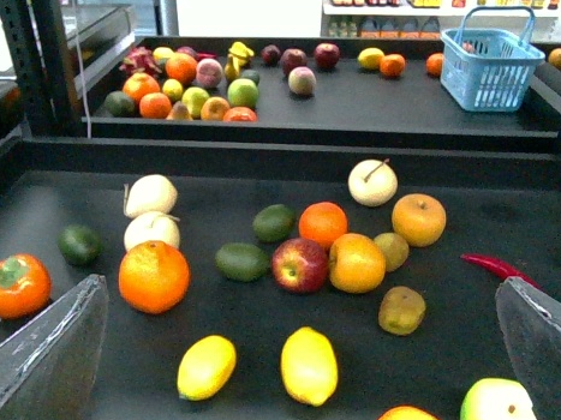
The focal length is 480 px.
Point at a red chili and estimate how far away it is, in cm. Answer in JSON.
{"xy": [496, 267], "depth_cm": 72.6}
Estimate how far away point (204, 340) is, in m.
0.575
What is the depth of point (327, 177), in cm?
96.4
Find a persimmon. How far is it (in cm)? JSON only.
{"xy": [15, 286], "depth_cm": 62.8}
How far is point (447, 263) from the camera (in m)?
0.752
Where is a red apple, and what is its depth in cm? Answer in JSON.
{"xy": [298, 263], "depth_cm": 66.9}
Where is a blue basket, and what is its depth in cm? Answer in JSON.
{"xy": [493, 69], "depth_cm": 123.5}
